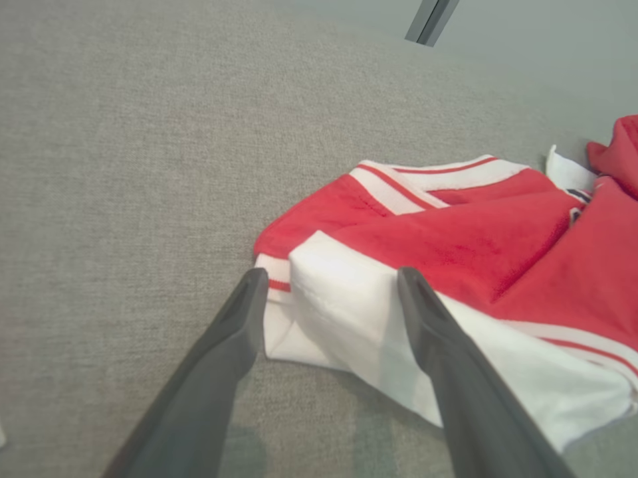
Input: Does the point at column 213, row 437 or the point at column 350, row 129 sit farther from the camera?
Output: the point at column 350, row 129
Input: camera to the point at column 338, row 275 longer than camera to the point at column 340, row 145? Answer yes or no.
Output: no
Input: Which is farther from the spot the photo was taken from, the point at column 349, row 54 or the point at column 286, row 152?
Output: the point at column 349, row 54
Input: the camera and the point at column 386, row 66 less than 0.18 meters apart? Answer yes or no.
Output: no
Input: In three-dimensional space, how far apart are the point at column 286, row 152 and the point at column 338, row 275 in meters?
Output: 0.087 meters
